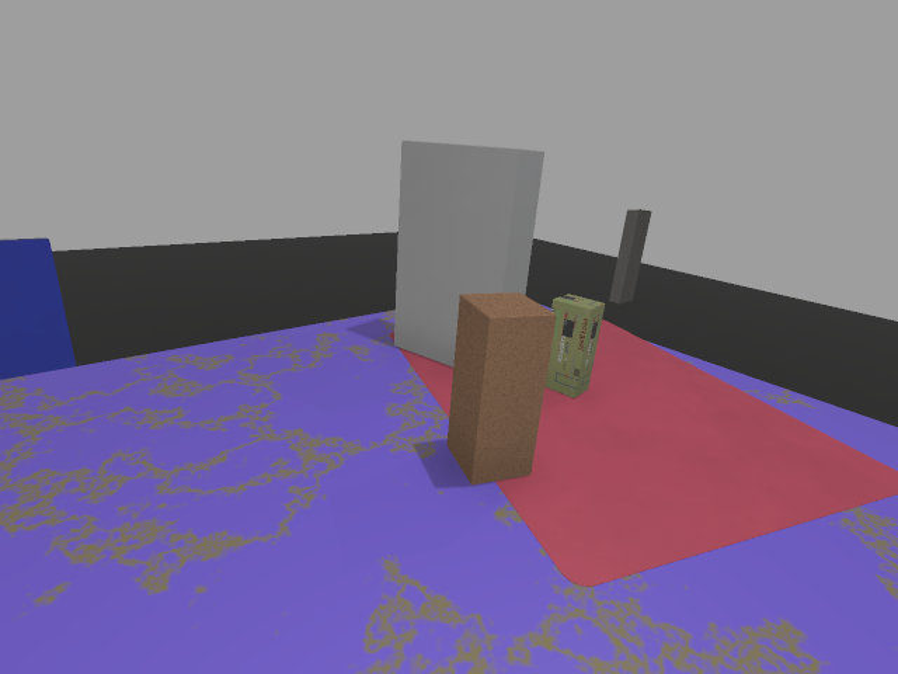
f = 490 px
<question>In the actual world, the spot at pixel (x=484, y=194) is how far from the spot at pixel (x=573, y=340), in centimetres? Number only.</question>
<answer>15</answer>
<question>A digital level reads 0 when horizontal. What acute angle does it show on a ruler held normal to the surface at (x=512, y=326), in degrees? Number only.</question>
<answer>0</answer>
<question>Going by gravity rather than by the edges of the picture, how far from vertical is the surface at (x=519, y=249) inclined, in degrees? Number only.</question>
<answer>0</answer>
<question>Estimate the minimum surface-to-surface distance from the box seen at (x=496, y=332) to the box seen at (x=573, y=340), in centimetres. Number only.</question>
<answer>11</answer>
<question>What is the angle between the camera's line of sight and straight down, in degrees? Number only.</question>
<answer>69</answer>
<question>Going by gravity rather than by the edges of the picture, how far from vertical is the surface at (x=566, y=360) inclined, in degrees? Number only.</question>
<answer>0</answer>
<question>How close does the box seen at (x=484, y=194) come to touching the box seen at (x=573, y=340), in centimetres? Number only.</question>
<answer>4</answer>
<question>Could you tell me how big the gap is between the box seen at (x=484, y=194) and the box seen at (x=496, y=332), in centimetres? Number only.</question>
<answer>10</answer>
